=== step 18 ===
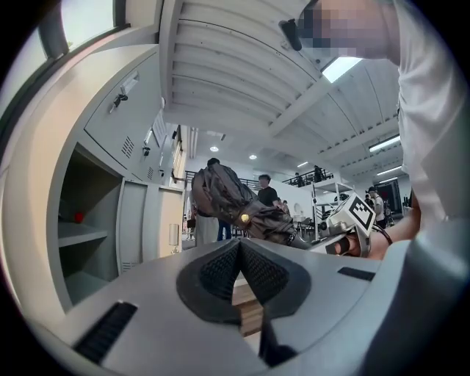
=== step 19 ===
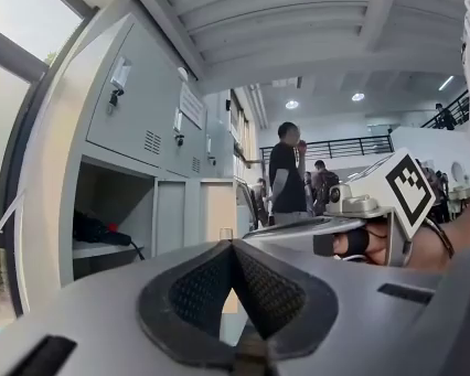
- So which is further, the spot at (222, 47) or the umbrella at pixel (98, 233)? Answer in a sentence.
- When the spot at (222, 47) and the umbrella at pixel (98, 233) are compared by camera distance, the farther is the spot at (222, 47).
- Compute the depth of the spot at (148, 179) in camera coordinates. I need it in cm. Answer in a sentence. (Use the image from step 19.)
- The distance between the camera and the spot at (148, 179) comes out to 54.8 centimeters.
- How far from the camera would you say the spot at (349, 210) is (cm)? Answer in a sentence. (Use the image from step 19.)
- The distance from the camera to the spot at (349, 210) is 15.8 centimeters.
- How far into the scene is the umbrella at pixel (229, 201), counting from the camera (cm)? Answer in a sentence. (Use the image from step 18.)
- The z-distance from the camera to the umbrella at pixel (229, 201) is 21.9 centimeters.
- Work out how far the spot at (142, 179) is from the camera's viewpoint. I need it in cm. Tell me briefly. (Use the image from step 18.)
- The depth of the spot at (142, 179) is 47.9 centimeters.
